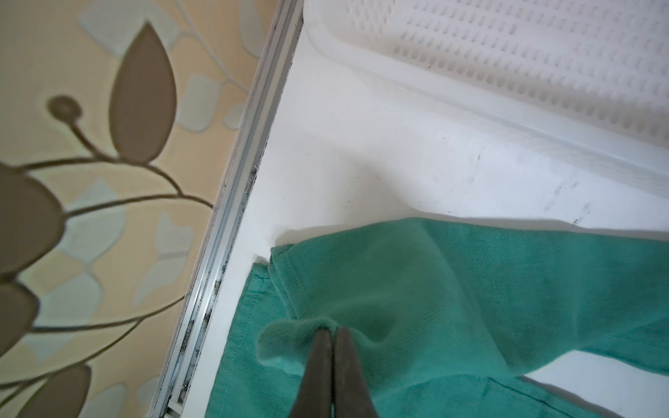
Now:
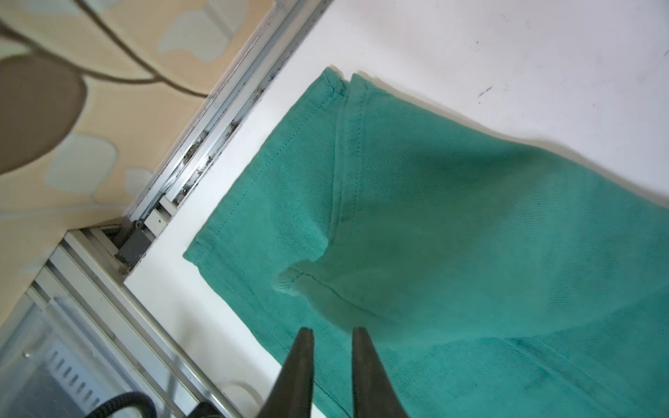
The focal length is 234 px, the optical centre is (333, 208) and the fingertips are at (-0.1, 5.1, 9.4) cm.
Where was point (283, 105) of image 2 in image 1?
[234, 297]
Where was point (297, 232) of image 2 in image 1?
[274, 399]
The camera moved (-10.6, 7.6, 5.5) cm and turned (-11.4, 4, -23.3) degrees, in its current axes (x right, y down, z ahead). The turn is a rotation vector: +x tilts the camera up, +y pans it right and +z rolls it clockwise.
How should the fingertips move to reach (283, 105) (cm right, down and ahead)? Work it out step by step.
Match in image 1: (234, 297)
Lens distortion: small, but non-square pixels can throw off triangulation
Estimated depth ≈ 21.4 cm
Right of the camera ≈ -4.6 cm
Down from the camera ≈ -8.9 cm
From the fingertips = (right, down, depth) - fingertips = (-4.6, -8.9, 21.4) - (-0.1, 5.1, 9.4) = (-4.5, -14.0, 12.0) cm
Is that point where the fingertips would close? no
